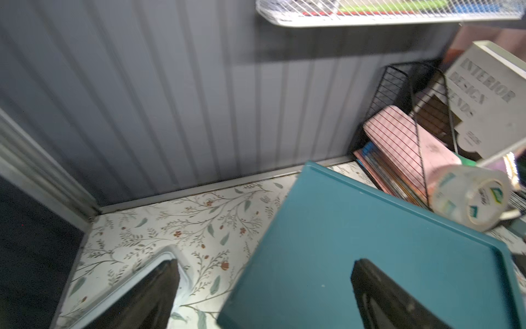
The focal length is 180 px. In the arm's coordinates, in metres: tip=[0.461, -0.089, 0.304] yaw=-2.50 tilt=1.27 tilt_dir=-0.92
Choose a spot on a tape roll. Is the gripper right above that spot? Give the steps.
Tape roll: pixel (470, 195)
Where the gripper would land: (265, 301)
Error right in the picture ≈ 0.348 m
Error up in the picture ≈ 0.153 m
Picture right, in the arm's axes = (cos(yaw), sin(yaw)) = (cos(-2.50), sin(-2.50)) = (-0.801, -0.598)
Picture up, in the arm's axes = (-sin(yaw), cos(yaw)) = (0.598, -0.801)
Move = error right · picture right + error up · picture up = 0.348 · (-0.801, -0.598) + 0.153 · (0.598, -0.801) = (-0.187, -0.331) m
Target = tip + move = (0.461, -0.089) + (-0.187, -0.331) = (0.274, -0.420) m
Distance to move = √((-0.187)² + (-0.331)²) = 0.380 m
Lined up (within 0.02 m)? 0.380 ≥ 0.02, so no
